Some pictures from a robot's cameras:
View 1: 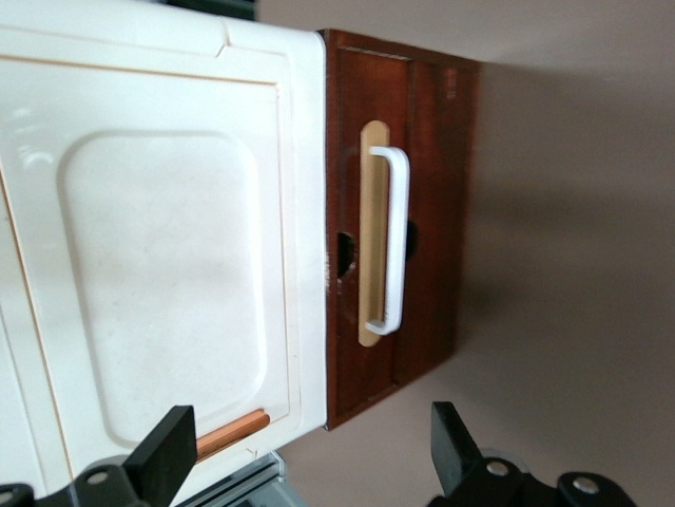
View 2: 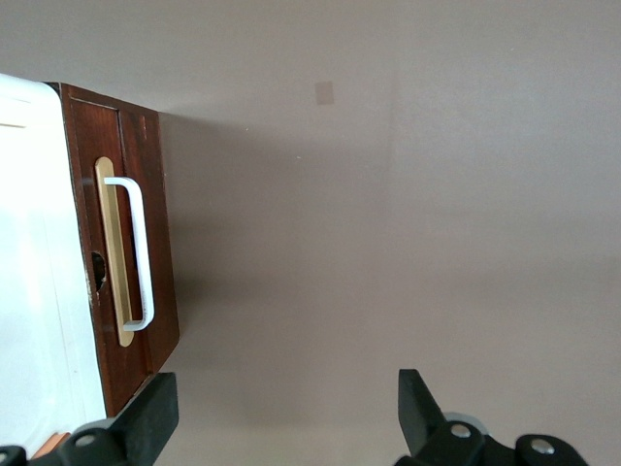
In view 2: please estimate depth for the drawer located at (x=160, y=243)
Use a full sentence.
Along the camera's viewing axis, the drawer located at (x=160, y=243) is 51.7 cm out.
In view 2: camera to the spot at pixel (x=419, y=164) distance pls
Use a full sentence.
From where the picture was taken, the spot at pixel (x=419, y=164) is about 53.0 cm away.
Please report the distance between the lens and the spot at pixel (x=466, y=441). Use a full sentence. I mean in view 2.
The distance from the camera to the spot at pixel (x=466, y=441) is 9.8 cm.
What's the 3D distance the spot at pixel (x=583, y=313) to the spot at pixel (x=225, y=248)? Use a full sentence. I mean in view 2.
The spot at pixel (x=583, y=313) and the spot at pixel (x=225, y=248) sit about 56.1 cm from each other.
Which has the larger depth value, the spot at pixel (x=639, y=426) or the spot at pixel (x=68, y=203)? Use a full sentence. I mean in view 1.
Comparing how far the spot at pixel (x=639, y=426) and the spot at pixel (x=68, y=203) are from the camera, the farther is the spot at pixel (x=639, y=426).
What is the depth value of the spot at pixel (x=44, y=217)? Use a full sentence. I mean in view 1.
In camera coordinates, the spot at pixel (x=44, y=217) has a depth of 21.3 cm.
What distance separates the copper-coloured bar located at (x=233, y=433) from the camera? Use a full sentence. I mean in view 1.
Relative to the camera, the copper-coloured bar located at (x=233, y=433) sits at a depth of 32.5 cm.
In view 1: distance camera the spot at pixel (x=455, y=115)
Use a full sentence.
Seen from the camera, the spot at pixel (x=455, y=115) lies at a depth of 39.5 cm.
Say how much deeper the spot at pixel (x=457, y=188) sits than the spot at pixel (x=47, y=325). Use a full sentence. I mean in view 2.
The front-to-back separation from the spot at pixel (x=47, y=325) back to the spot at pixel (x=457, y=188) is 23.1 cm.
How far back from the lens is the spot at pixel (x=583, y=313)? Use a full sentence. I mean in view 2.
The estimated depth of the spot at pixel (x=583, y=313) from the camera is 58.3 cm.
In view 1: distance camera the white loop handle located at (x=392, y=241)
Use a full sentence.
From where the picture was taken, the white loop handle located at (x=392, y=241) is about 34.4 cm away.
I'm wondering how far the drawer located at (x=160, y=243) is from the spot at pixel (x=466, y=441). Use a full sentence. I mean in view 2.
As the crow flies, the spot at pixel (x=466, y=441) to the drawer located at (x=160, y=243) is 49.1 cm.
